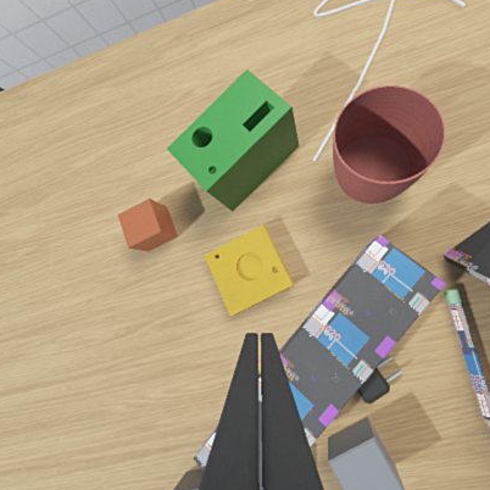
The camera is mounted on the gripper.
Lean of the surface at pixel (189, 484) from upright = 1°
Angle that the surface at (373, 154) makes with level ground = 0°
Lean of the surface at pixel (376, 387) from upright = 88°
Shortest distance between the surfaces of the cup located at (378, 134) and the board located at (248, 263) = 0.083 metres
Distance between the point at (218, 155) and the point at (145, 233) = 0.112 metres
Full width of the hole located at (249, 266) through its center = 0.027 metres
